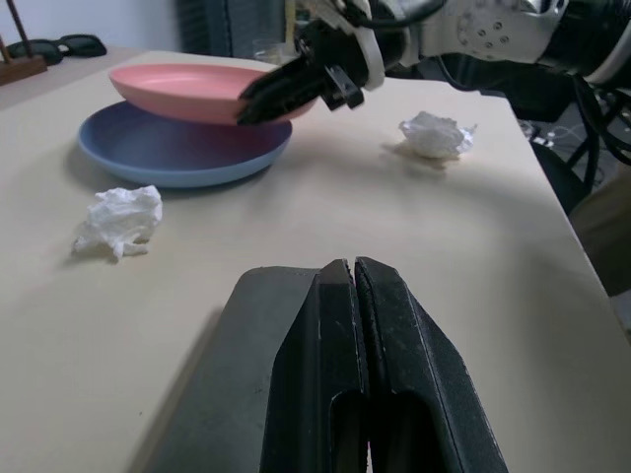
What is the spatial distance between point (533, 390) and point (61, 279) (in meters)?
0.27

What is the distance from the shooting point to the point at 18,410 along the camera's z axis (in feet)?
0.55

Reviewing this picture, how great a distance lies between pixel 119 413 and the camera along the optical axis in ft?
0.56

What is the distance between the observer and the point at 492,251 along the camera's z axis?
281 millimetres

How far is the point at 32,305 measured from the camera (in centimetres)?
21.5

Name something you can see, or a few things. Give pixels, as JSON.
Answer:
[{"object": "pink plate", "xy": [176, 89]}]

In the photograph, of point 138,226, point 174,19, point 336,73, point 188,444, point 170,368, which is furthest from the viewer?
point 174,19

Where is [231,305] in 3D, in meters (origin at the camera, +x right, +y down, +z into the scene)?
(-0.039, 0.032, 0.183)

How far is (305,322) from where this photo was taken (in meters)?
0.07

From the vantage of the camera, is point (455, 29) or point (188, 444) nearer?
point (188, 444)

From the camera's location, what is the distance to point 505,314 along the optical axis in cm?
23.2

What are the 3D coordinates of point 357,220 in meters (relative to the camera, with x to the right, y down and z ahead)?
(0.033, -0.014, 0.299)

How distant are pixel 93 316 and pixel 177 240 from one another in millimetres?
75

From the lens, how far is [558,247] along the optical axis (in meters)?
0.29

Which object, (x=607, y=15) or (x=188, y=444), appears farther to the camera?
(x=607, y=15)

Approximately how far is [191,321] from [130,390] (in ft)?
0.15

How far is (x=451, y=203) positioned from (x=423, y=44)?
129mm

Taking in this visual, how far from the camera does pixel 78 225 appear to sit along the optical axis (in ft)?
0.90
